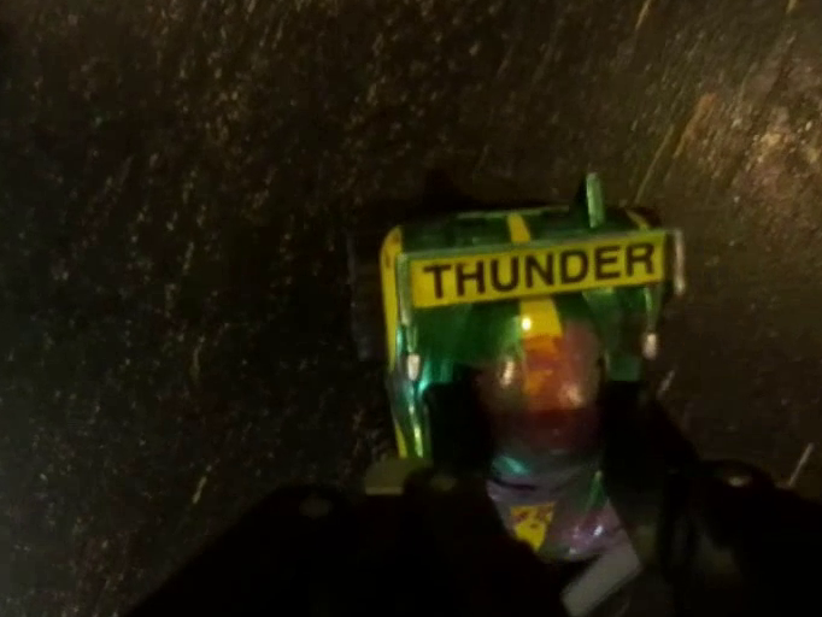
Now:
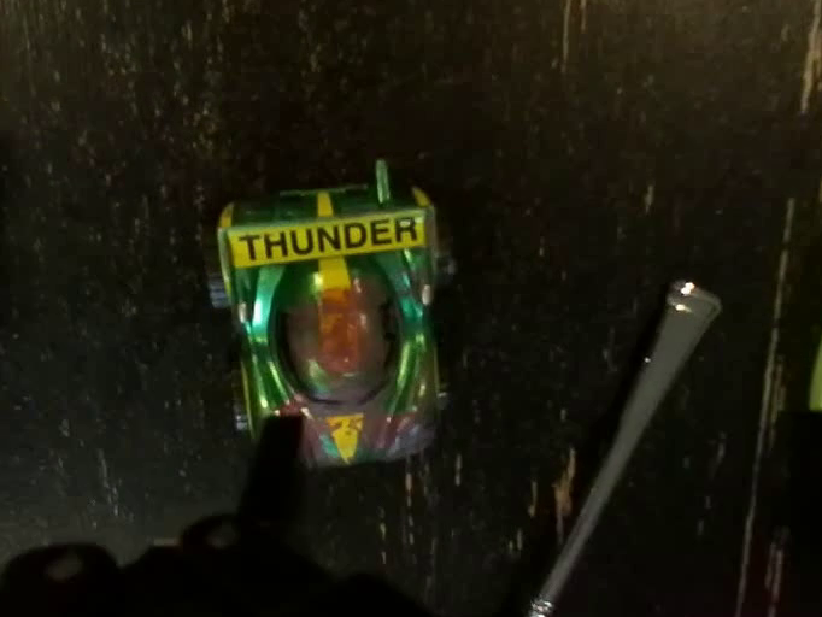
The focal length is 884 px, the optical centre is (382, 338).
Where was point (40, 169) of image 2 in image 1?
[26, 79]
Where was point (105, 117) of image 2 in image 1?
[122, 55]
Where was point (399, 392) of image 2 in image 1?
moved
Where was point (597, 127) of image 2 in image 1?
hidden
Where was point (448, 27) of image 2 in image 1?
[529, 117]
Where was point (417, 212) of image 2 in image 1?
moved
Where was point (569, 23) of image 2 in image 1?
[655, 167]
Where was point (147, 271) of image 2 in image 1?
[97, 239]
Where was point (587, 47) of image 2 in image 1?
[664, 200]
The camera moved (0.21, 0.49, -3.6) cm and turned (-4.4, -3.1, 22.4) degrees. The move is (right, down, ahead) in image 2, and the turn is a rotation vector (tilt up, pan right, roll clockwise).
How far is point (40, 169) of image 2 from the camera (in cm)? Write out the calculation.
Same point in image 1: (26, 79)
Lens distortion: small
With the camera's turn undone = (26, 79) rotated by (4.4, 3.1, -22.4) degrees = (-11, 159)
Shift in x = -11 - 40 = -51 px
Pixels from centre = -11 - 382 = -393 px
Depth = (focal length · move right - pixels from centre · move ahead) / shift = (884 · 0.21 - (-393) · (-3.6)) / (-51) = (185.64 - 1414.8) / (-51) = -1229.16 / (-51) = 24.1 cm
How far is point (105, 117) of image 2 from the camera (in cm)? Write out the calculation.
Same point in image 1: (122, 55)
Lens distortion: small
With the camera's turn undone = (122, 55) rotated by (4.4, 3.1, -22.4) degrees = (66, 99)
Shift in x = 66 - 105 = -39 px
Pixels from centre = 66 - 382 = -316 px
Depth = (focal length · move right - pixels from centre · move ahead) / shift = (884 · 0.21 - (-316) · (-3.6)) / (-39) = (185.64 - 1137.6) / (-39) = -951.96 / (-39) = 24.4 cm
